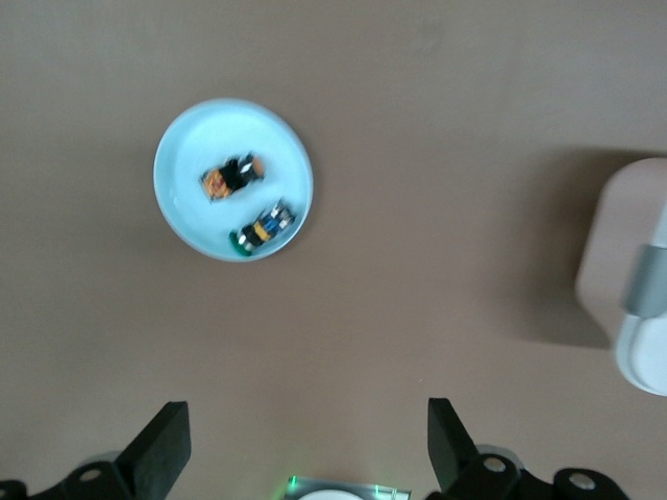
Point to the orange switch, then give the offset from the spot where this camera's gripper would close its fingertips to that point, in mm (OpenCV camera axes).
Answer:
[230, 177], offset (-108, -148, 286)

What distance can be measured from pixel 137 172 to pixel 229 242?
0.450 ft

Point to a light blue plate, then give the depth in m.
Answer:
(188,215), 0.490 m

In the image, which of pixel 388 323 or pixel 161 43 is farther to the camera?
pixel 388 323

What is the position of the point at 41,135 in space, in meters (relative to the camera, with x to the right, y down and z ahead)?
(-0.347, -0.139, 0.470)

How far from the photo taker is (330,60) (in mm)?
431

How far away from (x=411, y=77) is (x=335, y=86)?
8.3 centimetres

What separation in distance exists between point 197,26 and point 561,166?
1.408 ft

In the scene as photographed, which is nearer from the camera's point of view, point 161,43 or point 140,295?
point 161,43

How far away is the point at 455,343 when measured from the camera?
1.777 ft

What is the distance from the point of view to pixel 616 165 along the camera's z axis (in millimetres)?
455

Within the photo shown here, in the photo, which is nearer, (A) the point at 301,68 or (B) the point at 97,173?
(A) the point at 301,68

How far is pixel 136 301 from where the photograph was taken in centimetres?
54.0

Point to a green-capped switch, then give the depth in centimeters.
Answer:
(263, 228), 46.0 centimeters

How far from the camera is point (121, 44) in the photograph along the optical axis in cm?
43.4

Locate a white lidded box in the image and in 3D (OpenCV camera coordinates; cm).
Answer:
(625,282), at (27.0, 2.6, 37.3)

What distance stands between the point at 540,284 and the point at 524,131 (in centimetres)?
19.2

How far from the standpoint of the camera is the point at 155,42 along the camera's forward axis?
431 mm

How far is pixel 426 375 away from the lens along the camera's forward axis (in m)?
0.561

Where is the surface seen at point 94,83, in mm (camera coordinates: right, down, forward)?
(-272, -191, 448)

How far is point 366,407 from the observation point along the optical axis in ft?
1.914
